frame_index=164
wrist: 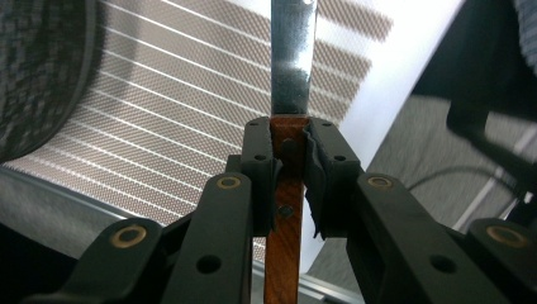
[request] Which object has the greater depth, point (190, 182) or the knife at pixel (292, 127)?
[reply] point (190, 182)
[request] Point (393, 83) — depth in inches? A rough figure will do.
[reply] The depth is 6 inches.
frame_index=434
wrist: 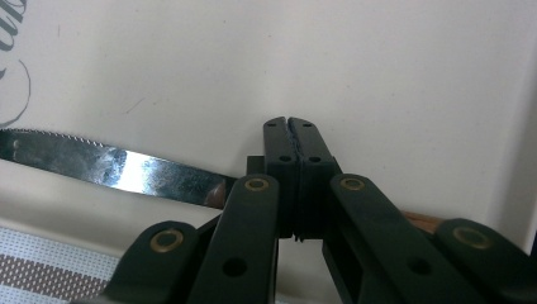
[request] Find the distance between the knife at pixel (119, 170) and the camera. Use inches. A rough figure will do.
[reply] 4 inches from the camera.
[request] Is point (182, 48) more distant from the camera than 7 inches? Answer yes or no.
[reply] No.
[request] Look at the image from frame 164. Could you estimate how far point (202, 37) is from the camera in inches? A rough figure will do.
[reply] Close to 6 inches.
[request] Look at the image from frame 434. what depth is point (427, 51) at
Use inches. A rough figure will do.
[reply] Roughly 4 inches.
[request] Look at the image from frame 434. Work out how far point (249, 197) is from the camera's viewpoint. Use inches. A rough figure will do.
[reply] About 3 inches from the camera.
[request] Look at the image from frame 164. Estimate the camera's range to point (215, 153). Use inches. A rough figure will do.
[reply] It's roughly 7 inches from the lens.
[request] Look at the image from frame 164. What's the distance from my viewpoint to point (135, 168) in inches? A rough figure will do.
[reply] Depth: 7 inches.
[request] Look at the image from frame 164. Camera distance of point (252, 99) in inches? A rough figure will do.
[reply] Roughly 7 inches from the viewpoint.
